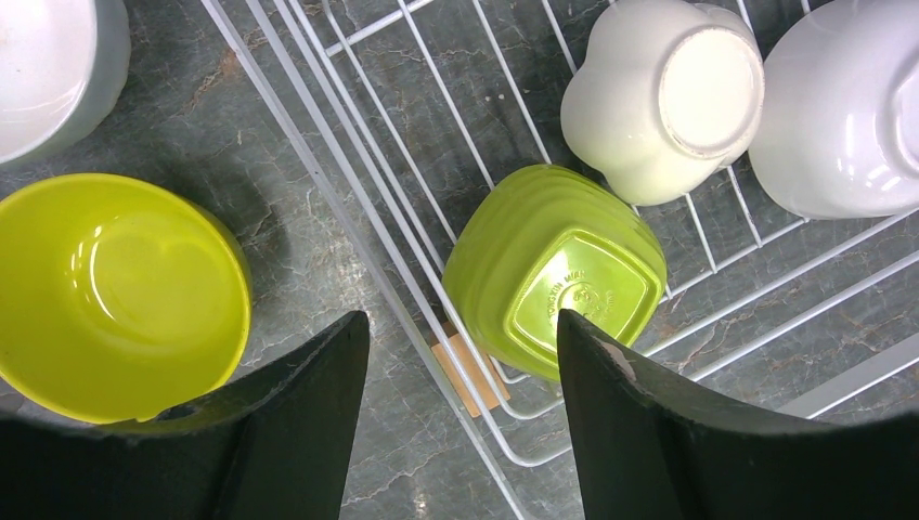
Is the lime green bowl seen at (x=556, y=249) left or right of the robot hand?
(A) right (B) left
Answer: (A)
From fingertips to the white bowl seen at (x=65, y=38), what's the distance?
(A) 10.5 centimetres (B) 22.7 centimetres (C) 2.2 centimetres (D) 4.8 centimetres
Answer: (B)
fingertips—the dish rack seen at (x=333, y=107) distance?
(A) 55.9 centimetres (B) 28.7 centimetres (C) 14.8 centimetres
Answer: (C)
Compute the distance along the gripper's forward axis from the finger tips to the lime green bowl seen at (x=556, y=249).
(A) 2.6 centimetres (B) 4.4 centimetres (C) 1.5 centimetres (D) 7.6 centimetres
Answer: (B)
